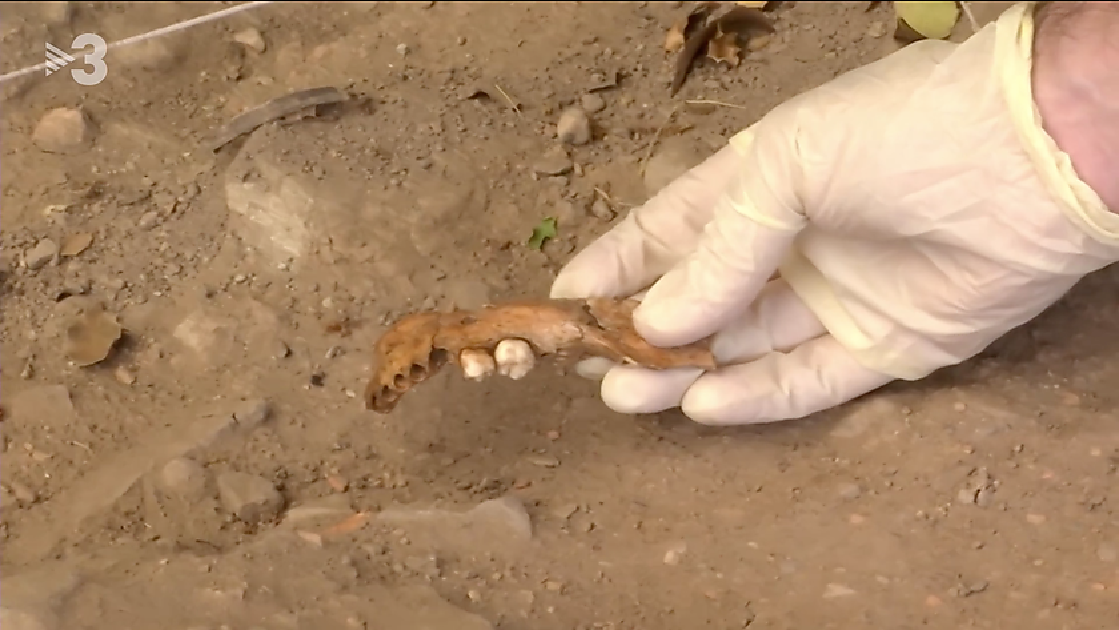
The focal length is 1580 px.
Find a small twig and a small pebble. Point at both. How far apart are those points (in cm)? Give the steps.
Small twig: pixel (657, 139), depth ≈ 56.4 cm
Small pebble: pixel (249, 497), depth ≈ 45.1 cm
Offset in the image plane ≈ 16.9 cm
Depth offset = 56.4 - 45.1 = 11.3 cm
Straight-line distance = sqrt(offset in the image plane^2 + depth offset^2) = sqrt(16.9^2 + 11.3^2) = 20.3 cm
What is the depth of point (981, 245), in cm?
43.1
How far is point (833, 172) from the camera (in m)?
0.437
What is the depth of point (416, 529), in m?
0.437
